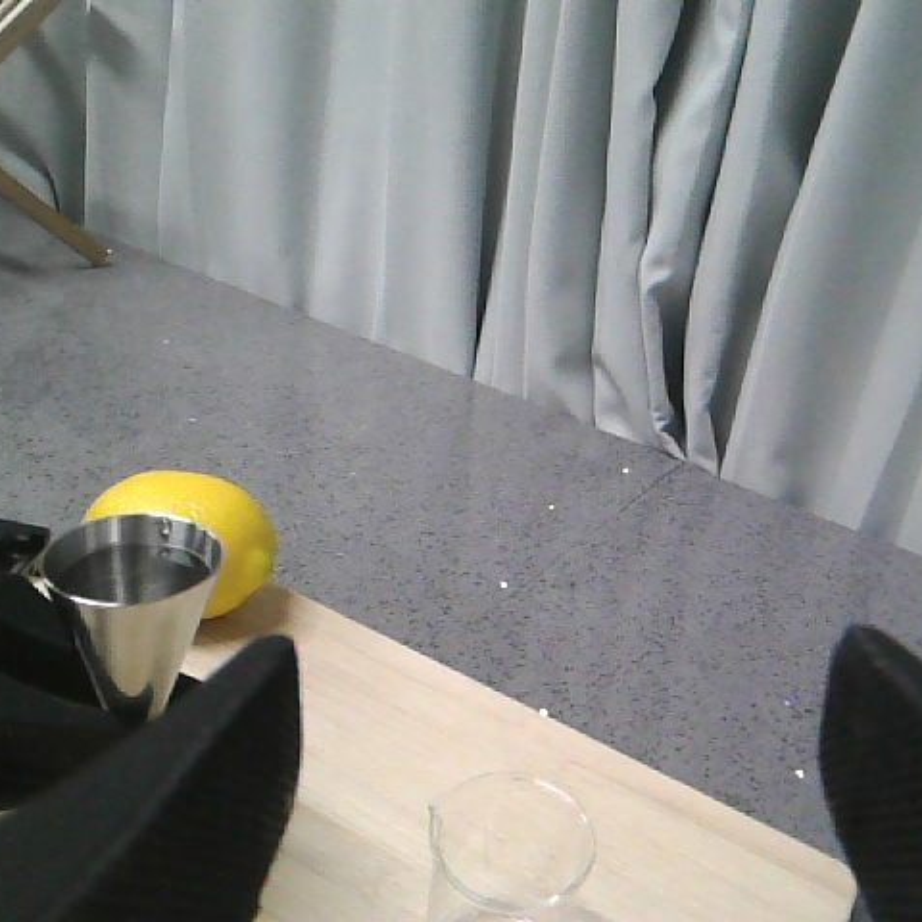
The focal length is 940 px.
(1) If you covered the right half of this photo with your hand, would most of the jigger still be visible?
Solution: yes
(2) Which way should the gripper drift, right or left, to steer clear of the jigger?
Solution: right
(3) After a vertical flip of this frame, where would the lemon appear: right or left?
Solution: left
